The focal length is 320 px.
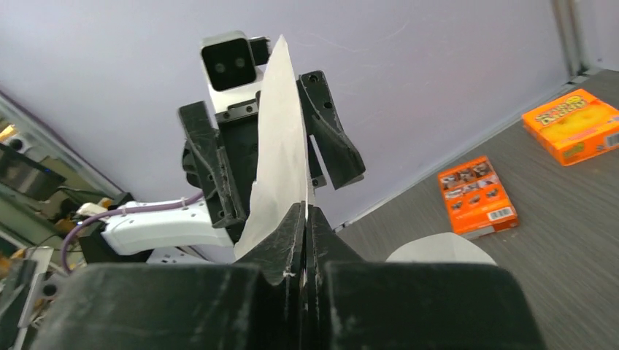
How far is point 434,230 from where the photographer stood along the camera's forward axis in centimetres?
60.5

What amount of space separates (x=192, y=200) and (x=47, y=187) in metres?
0.410

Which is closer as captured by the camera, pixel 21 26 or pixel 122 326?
pixel 122 326

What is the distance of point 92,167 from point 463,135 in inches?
34.19

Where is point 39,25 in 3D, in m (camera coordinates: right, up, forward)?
(-0.493, 0.273, 0.566)

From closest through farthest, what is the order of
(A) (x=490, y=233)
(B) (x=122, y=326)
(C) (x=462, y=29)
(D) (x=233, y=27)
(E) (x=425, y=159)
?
(B) (x=122, y=326)
(A) (x=490, y=233)
(D) (x=233, y=27)
(C) (x=462, y=29)
(E) (x=425, y=159)

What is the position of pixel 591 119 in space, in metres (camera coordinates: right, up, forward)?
(0.472, 0.095, 0.526)

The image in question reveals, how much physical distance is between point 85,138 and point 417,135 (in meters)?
0.747

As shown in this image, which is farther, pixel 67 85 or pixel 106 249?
pixel 67 85

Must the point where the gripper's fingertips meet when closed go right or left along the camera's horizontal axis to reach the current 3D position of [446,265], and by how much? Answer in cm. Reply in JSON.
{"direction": "right", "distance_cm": 1.8}

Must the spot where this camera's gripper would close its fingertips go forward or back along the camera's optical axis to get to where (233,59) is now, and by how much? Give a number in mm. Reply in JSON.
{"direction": "forward", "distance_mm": 122}

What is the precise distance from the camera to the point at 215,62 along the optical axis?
0.269 m

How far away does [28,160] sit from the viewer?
562 millimetres

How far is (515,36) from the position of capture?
2.209ft

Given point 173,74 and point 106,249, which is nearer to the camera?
point 106,249

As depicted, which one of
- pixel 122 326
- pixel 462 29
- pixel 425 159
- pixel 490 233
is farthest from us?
pixel 425 159

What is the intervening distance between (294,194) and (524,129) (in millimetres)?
695

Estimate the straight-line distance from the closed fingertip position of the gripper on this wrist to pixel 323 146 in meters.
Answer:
0.082

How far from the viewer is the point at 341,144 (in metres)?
0.197

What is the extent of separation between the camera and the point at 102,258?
433mm

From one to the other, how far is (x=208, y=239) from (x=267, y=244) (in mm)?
336

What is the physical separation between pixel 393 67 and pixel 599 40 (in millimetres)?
421

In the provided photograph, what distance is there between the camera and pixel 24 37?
0.573 metres

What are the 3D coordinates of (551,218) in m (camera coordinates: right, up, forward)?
(0.375, -0.066, 0.488)

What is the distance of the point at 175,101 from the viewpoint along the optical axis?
653 mm

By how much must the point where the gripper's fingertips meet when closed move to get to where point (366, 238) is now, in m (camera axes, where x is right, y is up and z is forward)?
(0.124, -0.122, 0.550)

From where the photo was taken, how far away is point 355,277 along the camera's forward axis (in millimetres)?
33
